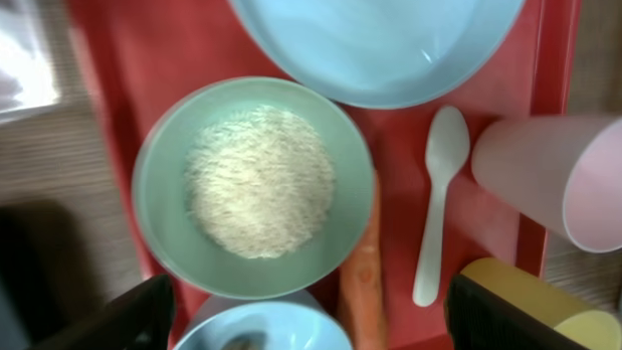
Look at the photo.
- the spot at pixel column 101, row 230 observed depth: 7.9 in
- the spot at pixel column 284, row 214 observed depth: 8.0 in
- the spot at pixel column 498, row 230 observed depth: 10.5 in
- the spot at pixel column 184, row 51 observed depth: 7.2 in
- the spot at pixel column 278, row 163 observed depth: 7.8 in
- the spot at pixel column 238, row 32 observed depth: 7.3 in
